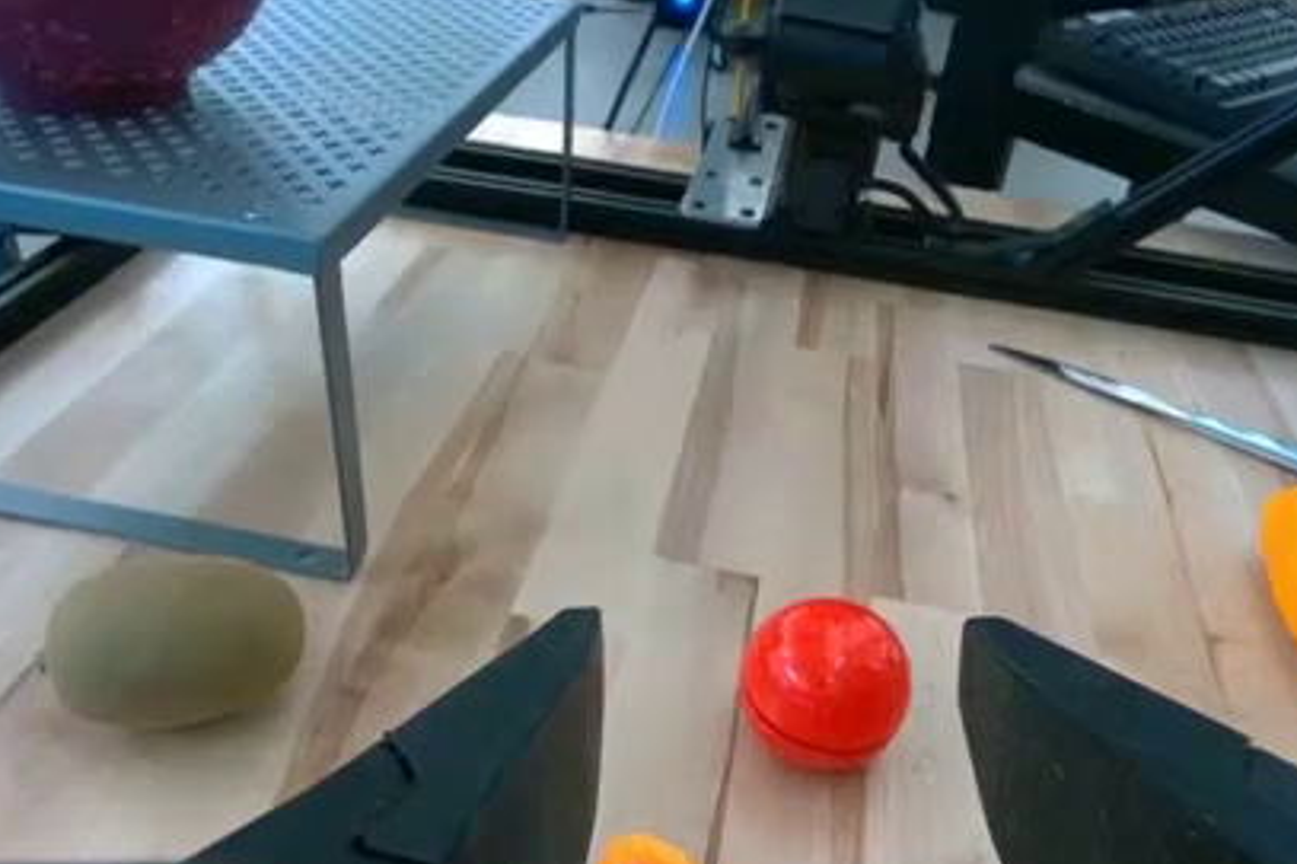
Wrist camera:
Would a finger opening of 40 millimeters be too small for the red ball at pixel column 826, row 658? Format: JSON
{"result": true}
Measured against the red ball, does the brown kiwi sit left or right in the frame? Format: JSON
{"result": "left"}
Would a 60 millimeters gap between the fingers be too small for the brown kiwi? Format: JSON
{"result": false}
